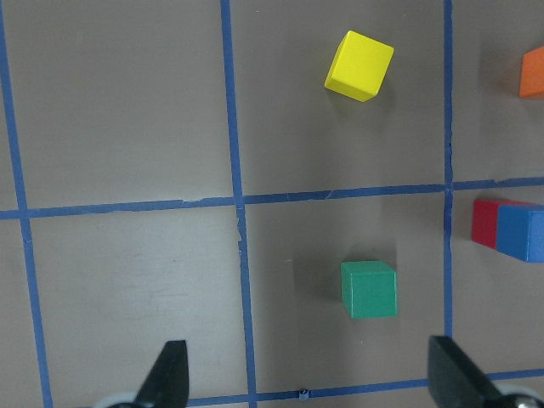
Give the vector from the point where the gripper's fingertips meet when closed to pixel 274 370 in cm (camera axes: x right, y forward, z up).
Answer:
(-1.2, 30.9, -13.8)

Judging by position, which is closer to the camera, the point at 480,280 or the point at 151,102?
the point at 151,102

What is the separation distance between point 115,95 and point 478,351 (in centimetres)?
51.7

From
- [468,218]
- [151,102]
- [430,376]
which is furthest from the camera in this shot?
[468,218]

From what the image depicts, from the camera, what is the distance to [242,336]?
18.21 inches

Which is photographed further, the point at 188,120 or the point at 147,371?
the point at 147,371

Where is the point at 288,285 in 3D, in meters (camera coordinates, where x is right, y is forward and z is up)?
(0.017, 0.458, -0.093)

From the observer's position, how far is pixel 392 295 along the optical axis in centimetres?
41.3

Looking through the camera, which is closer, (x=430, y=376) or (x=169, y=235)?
(x=430, y=376)

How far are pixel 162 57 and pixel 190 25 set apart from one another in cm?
4.5

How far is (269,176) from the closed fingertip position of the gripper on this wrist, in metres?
0.30

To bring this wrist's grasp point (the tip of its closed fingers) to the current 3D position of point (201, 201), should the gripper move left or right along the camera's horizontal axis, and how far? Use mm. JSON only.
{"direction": "left", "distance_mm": 94}

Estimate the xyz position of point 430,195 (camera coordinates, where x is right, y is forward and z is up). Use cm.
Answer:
(18.0, 45.4, 1.1)

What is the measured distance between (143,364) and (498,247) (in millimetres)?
415

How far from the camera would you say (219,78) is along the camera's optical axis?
42.8 centimetres

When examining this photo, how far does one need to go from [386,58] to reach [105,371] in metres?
0.46

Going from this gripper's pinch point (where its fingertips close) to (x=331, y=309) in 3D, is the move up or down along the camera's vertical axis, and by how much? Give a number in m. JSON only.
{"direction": "down", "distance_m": 0.065}

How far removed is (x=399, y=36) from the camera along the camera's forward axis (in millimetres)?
432

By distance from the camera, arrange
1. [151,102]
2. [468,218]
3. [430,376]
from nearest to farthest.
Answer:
[430,376], [151,102], [468,218]

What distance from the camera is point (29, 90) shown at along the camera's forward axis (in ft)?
1.38

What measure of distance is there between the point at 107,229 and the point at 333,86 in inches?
11.55

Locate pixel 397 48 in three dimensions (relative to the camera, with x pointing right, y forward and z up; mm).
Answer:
(135, 433, 173)

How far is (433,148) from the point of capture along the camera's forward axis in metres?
0.45

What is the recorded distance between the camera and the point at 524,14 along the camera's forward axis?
17.12 inches

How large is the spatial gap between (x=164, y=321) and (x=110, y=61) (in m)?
0.29

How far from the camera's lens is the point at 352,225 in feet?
1.49

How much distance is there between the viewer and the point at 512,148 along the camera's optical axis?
0.45m
